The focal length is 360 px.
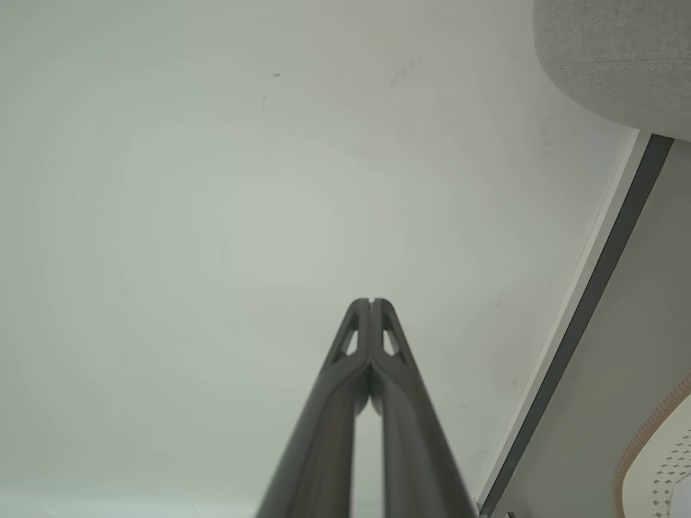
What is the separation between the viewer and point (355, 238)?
0.578 metres

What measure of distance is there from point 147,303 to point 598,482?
0.887 meters

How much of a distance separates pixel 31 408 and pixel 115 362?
0.818 ft

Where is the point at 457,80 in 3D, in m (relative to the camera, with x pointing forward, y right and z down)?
(0.481, 0.152, -0.244)

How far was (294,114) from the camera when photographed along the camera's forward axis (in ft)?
1.663

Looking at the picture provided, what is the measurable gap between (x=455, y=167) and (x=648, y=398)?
19.10 inches

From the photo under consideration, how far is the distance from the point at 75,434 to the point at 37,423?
8.0 centimetres

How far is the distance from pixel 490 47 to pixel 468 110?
80mm

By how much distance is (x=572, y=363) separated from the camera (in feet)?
2.252

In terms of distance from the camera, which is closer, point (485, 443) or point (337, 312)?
point (337, 312)

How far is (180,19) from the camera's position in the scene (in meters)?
0.465

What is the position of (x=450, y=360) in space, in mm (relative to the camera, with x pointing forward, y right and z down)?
(675, 209, 204)

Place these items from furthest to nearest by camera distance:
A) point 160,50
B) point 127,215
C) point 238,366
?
point 238,366, point 127,215, point 160,50

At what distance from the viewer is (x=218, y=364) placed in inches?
27.29

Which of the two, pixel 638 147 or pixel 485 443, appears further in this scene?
pixel 485 443

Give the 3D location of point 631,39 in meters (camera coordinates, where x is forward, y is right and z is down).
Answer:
(0.212, 0.183, -0.142)

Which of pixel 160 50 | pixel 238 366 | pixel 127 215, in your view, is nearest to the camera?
pixel 160 50

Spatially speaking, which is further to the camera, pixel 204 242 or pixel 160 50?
pixel 204 242

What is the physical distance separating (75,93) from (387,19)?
1.397 ft

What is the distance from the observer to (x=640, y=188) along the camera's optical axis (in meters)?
0.522

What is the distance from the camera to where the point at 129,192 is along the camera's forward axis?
557 mm

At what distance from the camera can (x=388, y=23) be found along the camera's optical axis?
0.459 m

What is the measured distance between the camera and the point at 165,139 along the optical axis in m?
0.525
